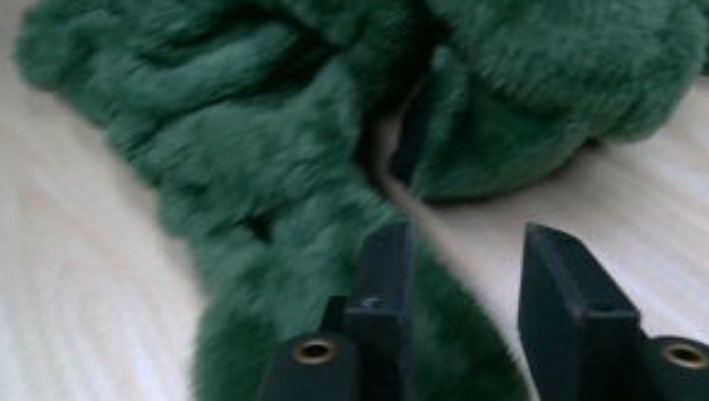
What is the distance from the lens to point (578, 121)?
0.131 metres

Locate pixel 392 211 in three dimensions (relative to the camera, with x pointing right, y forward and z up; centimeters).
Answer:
(1.0, 14.0, -0.3)

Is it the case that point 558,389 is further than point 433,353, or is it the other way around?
point 433,353

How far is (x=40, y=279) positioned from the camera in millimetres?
173

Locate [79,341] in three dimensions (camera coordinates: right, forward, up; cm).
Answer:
(-7.8, 15.9, -4.0)

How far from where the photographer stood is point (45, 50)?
0.192 metres

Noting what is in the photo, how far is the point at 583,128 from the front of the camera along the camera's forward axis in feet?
0.435

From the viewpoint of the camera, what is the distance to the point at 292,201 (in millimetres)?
145

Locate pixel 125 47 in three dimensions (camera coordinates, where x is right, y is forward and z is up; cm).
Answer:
(-6.9, 17.3, 4.6)

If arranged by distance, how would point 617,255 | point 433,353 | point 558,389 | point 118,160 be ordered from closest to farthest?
1. point 558,389
2. point 433,353
3. point 617,255
4. point 118,160

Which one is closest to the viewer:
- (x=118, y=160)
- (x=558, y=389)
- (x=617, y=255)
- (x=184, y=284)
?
(x=558, y=389)

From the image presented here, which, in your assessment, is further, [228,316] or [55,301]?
[55,301]

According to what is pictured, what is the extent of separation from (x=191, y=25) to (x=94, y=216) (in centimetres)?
6.9

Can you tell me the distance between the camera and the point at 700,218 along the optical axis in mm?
143

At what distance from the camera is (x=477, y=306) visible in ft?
0.368

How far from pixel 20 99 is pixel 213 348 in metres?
0.163

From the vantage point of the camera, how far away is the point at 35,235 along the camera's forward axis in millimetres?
184

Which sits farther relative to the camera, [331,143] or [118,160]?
[118,160]

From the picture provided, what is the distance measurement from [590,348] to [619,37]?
0.084 meters

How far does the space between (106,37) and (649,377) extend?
0.179 m

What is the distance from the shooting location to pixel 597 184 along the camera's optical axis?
15.5 centimetres

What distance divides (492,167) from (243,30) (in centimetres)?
8.8

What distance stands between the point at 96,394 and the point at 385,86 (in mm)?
118
